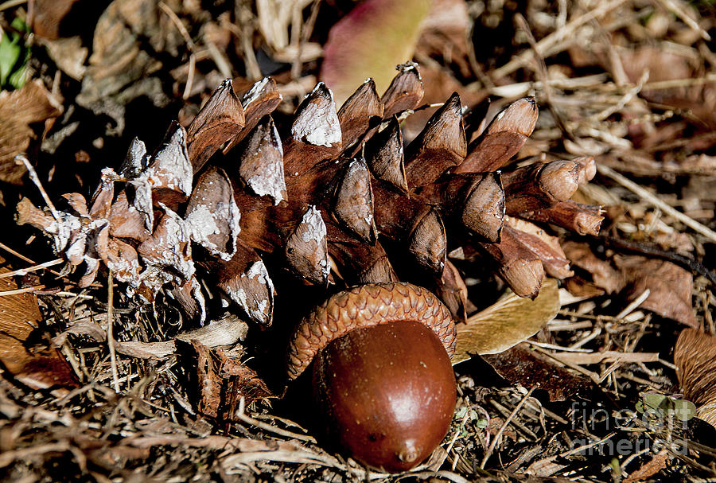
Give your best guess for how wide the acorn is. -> approx. 2.6 centimeters
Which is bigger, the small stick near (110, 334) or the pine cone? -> the pine cone
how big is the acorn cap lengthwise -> approx. 2.5 centimeters
